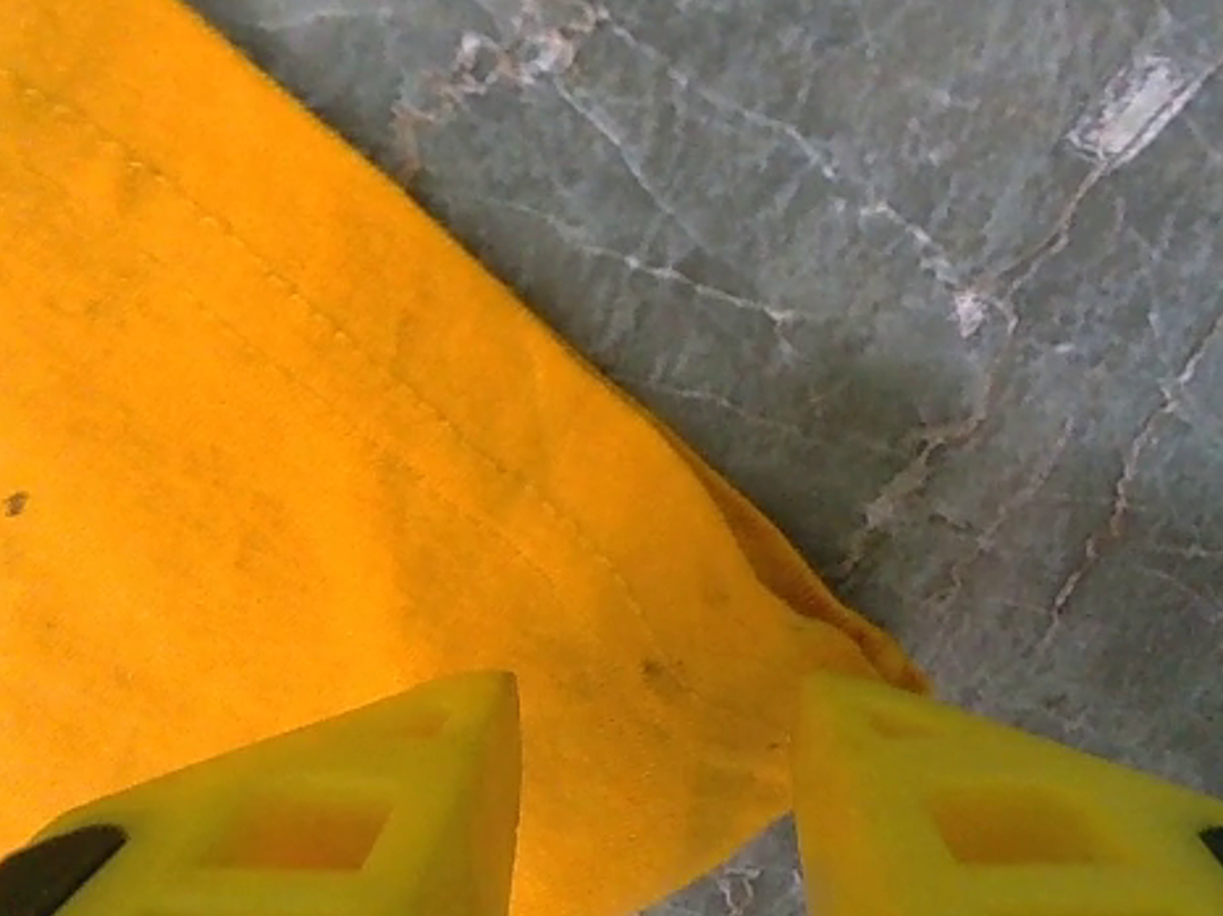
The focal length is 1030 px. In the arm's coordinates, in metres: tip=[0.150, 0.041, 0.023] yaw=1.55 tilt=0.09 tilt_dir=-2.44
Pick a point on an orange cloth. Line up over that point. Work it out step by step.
Orange cloth: pixel (192, 460)
Where the gripper would land: (665, 655)
Error right in the image ~ -0.045 m
Error up in the image ~ 0.019 m
Image right, in the arm's axes = (cos(yaw), sin(yaw)) = (cos(1.55), sin(1.55)) = (0.021, 1.000)
Image up, in the arm's axes = (-sin(yaw), cos(yaw)) = (-1.000, 0.021)
Move = error right * image right + error up * image up = -0.045 * (0.021, 1.000) + 0.019 * (-1.000, 0.021) = (-0.020, -0.045) m
New position = tip + move = (0.150, 0.041) + (-0.020, -0.045) = (0.130, -0.004) m
Length of the move = sqrt((-0.020)**2 + (-0.045)**2) = 0.049 m
Lined up before moving (within 0.02 m)? 0.049 >= 0.02, so no
